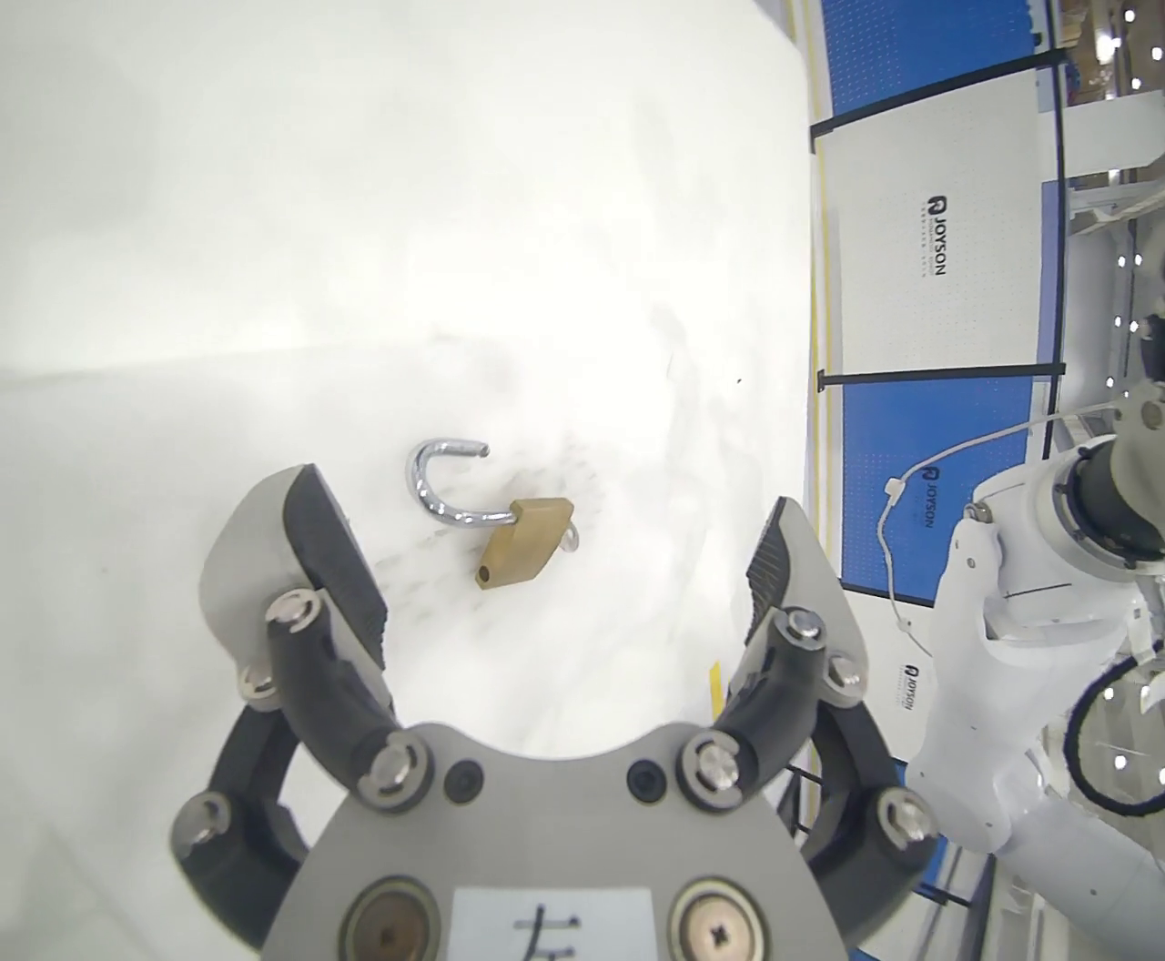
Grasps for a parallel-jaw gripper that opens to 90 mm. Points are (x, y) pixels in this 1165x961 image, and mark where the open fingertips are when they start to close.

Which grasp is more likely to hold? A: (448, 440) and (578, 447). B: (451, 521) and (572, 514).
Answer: B

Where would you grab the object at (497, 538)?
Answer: [[498, 620], [525, 455]]

